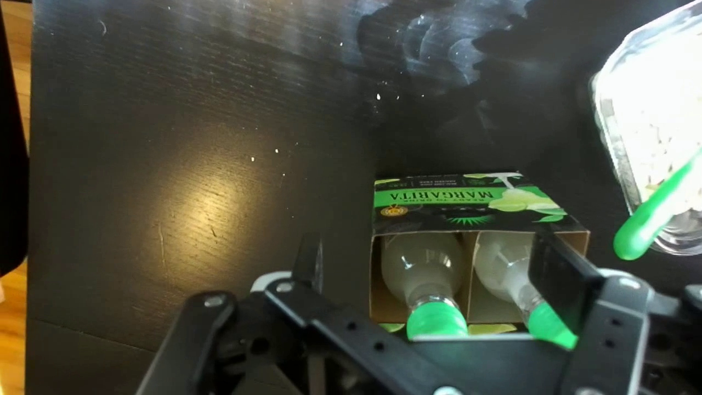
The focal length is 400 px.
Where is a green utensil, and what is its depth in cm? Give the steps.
Pixel: (652, 214)
Edges: (651, 195), (674, 214)
Size in pixels = sqrt((674 - 651)**2 + (214 - 195)**2) = 30 px
Real size ~ 1.6 cm
Distance = focal length * real size / size in pixels = 400 * 1.6 / 30 = 21.3 cm
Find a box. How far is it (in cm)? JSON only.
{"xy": [465, 216], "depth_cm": 22.6}
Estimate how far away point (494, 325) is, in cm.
22.2
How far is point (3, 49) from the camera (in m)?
0.304
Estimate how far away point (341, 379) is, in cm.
9.7
